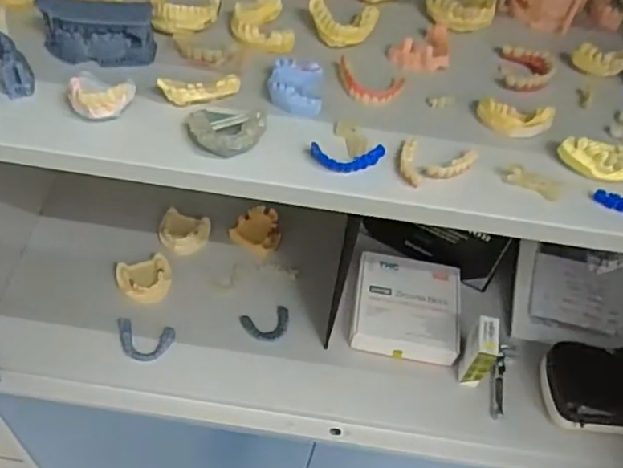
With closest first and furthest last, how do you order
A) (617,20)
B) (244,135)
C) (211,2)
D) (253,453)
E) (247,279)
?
1. (244,135)
2. (211,2)
3. (617,20)
4. (247,279)
5. (253,453)

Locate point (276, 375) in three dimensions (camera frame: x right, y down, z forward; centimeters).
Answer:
(-4.5, 18.3, 79.4)

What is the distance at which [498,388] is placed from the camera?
79.6 cm

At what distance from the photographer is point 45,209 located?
873 mm

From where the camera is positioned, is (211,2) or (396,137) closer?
(396,137)

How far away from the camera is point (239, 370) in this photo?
0.790m

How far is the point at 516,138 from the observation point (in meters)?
0.520

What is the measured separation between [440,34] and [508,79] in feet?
0.255

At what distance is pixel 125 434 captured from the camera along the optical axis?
133.3 cm

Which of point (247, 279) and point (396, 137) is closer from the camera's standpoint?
point (396, 137)

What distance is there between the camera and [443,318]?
2.702ft

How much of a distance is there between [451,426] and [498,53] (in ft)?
1.467

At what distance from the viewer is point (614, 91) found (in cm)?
56.4

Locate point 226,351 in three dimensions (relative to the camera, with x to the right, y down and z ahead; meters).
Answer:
(-0.111, 0.153, 0.800)

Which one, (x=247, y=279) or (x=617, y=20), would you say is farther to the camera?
(x=247, y=279)

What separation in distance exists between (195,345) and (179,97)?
0.396 meters

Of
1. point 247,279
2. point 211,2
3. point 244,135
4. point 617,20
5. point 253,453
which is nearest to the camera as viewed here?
point 244,135

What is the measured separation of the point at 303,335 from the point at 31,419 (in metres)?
0.735

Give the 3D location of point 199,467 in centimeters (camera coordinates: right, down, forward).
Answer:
(-25.5, 53.3, 138.1)

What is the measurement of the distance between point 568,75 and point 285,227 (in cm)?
45.5

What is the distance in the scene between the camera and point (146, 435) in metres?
1.352

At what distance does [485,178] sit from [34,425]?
3.671 feet

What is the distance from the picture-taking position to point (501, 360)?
0.825 m
